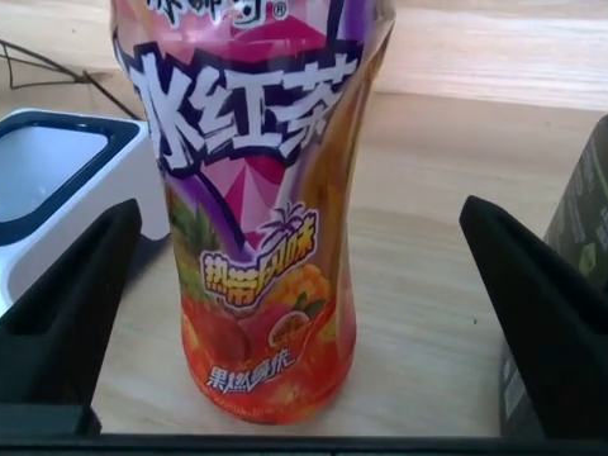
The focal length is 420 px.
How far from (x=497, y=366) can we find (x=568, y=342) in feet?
0.32

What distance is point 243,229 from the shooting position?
93mm

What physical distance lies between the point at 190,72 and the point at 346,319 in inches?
3.69

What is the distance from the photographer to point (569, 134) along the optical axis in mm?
325

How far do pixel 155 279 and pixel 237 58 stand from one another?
159 mm

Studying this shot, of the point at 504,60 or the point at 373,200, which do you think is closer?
the point at 373,200

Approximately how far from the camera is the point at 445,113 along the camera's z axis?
35.5cm

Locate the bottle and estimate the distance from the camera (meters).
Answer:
[262, 190], 0.087 meters

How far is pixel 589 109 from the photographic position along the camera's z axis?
35.1 centimetres

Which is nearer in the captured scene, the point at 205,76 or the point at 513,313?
the point at 205,76

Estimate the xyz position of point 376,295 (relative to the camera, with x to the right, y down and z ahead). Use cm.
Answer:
(3.4, 3.2, 20.0)

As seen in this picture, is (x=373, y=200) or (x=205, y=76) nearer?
(x=205, y=76)

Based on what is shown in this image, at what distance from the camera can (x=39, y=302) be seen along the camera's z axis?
7.7cm

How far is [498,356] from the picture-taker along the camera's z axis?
174 mm

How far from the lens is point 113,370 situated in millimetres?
165

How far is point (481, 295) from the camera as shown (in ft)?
0.66

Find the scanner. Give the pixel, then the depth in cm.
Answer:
[9, 222], 14.6 cm

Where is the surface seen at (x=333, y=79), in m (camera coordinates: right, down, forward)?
(0.005, -0.027, 0.075)

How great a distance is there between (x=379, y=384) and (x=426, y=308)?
0.152 feet
